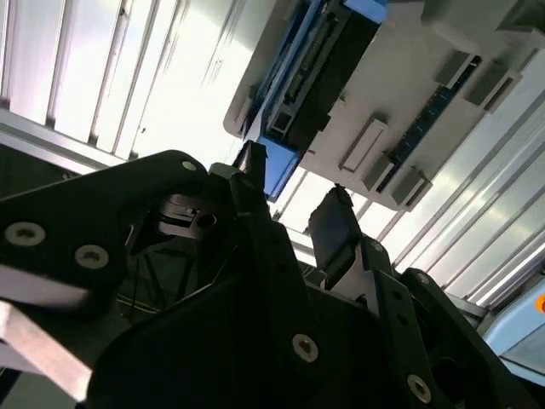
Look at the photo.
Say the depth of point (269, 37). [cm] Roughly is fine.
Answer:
Somewhere near 28 cm.
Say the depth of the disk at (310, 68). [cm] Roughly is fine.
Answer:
Somewhere near 15 cm.
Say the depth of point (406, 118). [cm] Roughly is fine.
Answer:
Somewhere near 31 cm.
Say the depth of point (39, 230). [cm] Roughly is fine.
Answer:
Somewhere near 6 cm.
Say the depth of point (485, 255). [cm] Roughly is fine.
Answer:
Somewhere near 40 cm.
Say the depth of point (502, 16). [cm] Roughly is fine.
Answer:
Somewhere near 15 cm.
